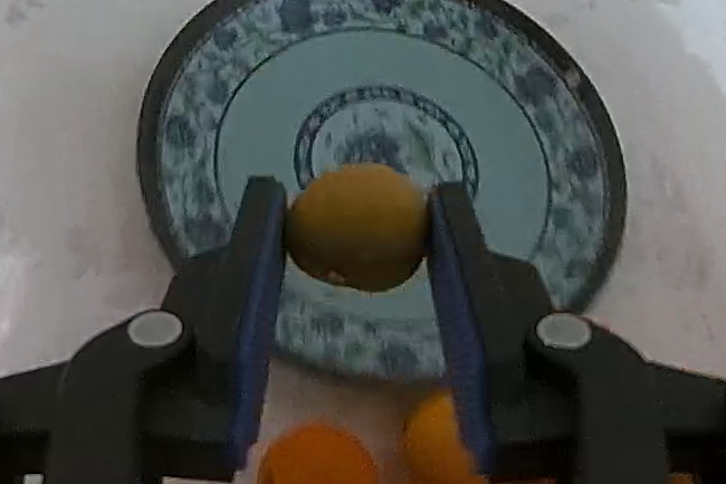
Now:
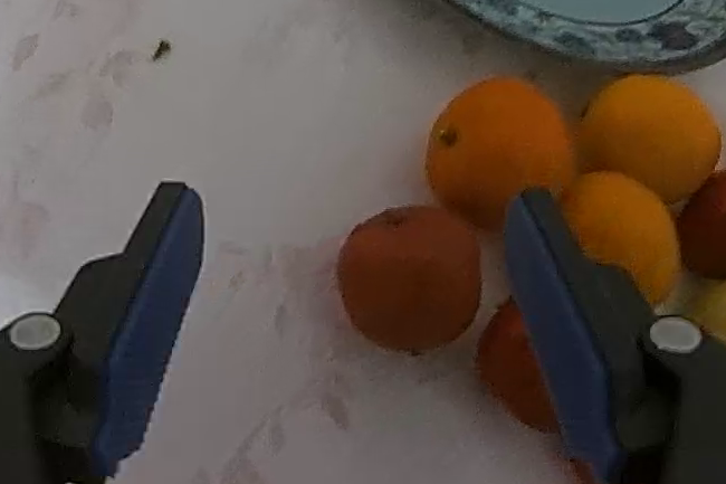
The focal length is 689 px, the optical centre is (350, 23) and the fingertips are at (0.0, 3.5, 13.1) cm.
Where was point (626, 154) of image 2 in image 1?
[442, 463]
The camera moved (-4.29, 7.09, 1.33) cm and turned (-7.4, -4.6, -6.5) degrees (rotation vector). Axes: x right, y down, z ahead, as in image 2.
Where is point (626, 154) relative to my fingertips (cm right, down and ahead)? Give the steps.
In image 1: (442, 463)
Lens distortion: too large to triangulate
Depth ~ 15.8 cm
Right of the camera ~ 6.8 cm
Down from the camera ~ 3.2 cm
From the fingertips = (right, down, depth) - fingertips = (6.8, 3.2, 15.8) - (0.0, 3.5, 13.1) = (6.8, -0.3, 2.7) cm
Between the fingers? no
